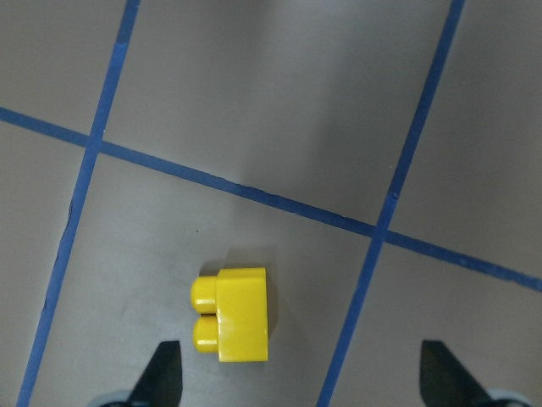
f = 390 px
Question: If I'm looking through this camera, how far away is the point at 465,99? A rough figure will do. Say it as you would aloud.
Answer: thirty-one centimetres

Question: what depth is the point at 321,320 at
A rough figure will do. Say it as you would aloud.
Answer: thirty-two centimetres

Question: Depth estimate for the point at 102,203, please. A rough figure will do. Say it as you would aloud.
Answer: thirty-one centimetres

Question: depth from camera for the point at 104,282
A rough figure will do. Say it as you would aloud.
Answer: thirty-two centimetres

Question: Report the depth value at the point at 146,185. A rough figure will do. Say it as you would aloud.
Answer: thirty-one centimetres

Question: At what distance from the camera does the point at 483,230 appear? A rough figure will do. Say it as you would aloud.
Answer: thirty-two centimetres

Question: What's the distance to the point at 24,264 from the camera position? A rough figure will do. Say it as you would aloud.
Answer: thirty-two centimetres

